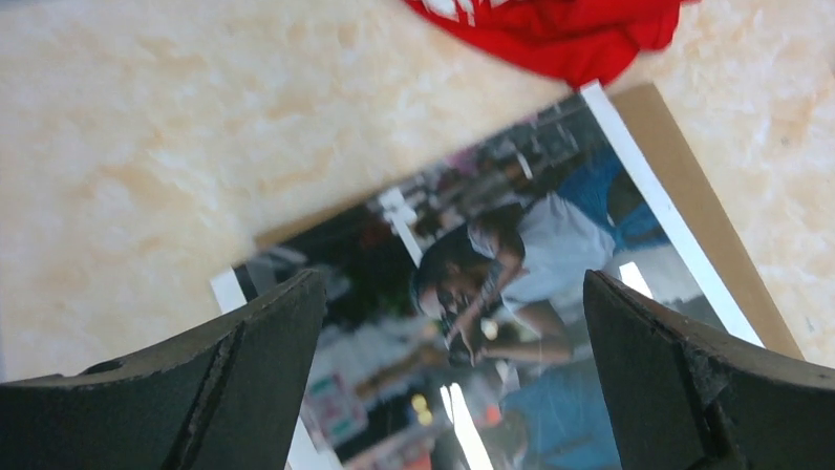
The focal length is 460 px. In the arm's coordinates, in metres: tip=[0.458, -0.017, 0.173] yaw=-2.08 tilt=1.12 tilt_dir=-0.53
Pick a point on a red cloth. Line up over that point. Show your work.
Red cloth: at (566, 21)
Going straight down, the gripper lands at: (444, 305)
Error right in the image ≈ 0.075 m
Error up in the image ≈ 0.172 m
Image right, in the arm's axes = (cos(yaw), sin(yaw)) = (cos(-2.08), sin(-2.08)) = (-0.487, -0.873)
Image up, in the arm's axes = (-sin(yaw), cos(yaw)) = (0.873, -0.487)
Move = error right × image right + error up × image up = 0.075 × (-0.487, -0.873) + 0.172 × (0.873, -0.487) = (0.114, -0.149) m
Goal = tip + move = (0.458, -0.017) + (0.114, -0.149) = (0.572, -0.166) m
Distance to move = √(0.114² + (-0.149)²) = 0.188 m
Already lined up (within 0.02 m)? 0.188 ≥ 0.02, so no
